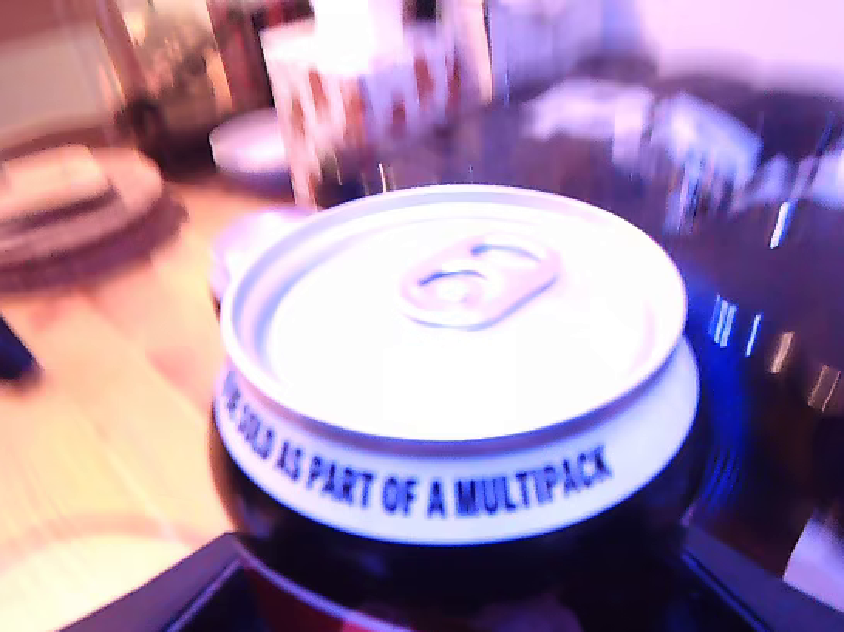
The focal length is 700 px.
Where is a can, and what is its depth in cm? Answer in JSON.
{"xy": [458, 447], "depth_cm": 6.6}
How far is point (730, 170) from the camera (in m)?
0.30
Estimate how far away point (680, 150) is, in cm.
31.8
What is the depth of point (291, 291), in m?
0.09
